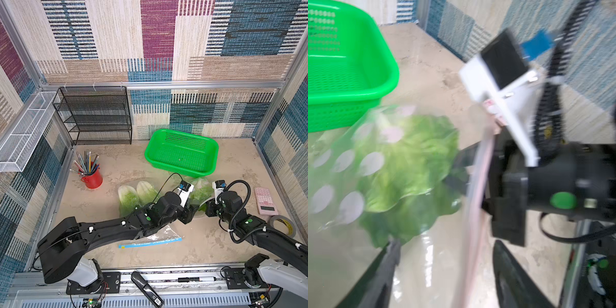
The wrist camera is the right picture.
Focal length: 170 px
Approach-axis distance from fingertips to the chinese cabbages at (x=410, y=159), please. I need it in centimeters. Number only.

10.0

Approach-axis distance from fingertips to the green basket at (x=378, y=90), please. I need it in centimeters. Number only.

20.2

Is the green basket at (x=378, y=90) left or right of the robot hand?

left

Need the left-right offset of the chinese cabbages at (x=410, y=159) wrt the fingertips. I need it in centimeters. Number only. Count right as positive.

-3.8

